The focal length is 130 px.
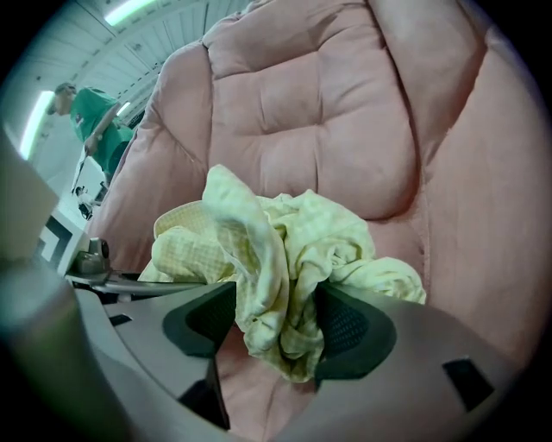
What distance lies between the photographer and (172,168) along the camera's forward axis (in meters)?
0.208

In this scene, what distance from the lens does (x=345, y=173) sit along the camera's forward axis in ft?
0.469

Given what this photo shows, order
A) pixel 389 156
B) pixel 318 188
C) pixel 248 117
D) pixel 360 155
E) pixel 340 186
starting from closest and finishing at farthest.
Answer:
pixel 389 156 → pixel 360 155 → pixel 340 186 → pixel 318 188 → pixel 248 117

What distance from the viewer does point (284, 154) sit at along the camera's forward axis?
7.50 inches

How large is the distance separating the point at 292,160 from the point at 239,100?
154 mm

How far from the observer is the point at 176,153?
20.9cm

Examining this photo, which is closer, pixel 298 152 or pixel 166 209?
pixel 298 152

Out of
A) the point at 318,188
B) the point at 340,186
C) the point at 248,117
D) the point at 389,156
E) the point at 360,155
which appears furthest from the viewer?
the point at 248,117

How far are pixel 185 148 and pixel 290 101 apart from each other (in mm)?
215

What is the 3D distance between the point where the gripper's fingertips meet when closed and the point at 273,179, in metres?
0.145

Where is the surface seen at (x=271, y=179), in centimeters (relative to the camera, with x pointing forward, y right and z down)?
(20.0, -0.7, -6.1)

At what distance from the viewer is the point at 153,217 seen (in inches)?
7.21

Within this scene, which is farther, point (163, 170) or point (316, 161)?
point (163, 170)

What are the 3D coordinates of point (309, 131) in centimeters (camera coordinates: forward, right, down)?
(17.3, 5.1, -13.0)

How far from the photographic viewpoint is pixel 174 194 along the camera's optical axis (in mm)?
211

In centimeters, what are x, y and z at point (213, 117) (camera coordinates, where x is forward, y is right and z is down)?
(21.4, -12.6, -20.5)

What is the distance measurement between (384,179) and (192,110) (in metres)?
0.353

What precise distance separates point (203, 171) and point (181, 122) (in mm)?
118

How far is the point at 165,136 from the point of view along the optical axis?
19.3 cm

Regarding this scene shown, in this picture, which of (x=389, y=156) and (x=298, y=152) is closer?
(x=389, y=156)

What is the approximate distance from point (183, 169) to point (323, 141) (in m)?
0.258

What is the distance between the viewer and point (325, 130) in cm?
15.4

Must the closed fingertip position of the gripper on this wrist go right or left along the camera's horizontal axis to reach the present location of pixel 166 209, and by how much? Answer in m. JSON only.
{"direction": "left", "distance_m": 0.194}

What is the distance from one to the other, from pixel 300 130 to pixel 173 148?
0.245 m

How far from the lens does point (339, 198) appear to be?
0.516 feet

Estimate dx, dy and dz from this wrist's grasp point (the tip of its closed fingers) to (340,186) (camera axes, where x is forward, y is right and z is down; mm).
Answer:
(45, 88, -93)
